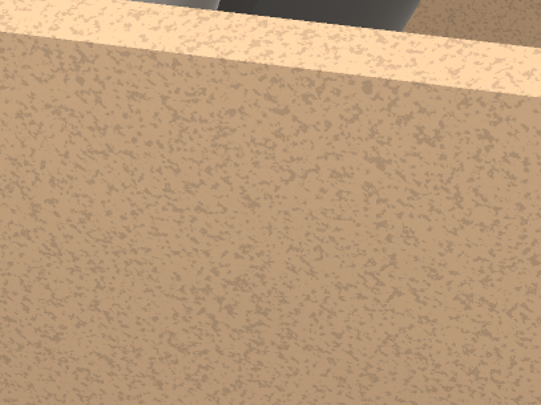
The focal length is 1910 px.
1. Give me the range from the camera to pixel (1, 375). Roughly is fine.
30cm
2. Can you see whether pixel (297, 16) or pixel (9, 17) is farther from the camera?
Pixel (297, 16)
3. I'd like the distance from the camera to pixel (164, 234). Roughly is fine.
27cm
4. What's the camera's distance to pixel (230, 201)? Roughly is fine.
26cm
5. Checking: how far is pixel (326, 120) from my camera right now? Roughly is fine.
24cm
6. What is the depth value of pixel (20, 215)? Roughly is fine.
27cm
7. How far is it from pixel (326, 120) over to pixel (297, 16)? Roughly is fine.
13cm
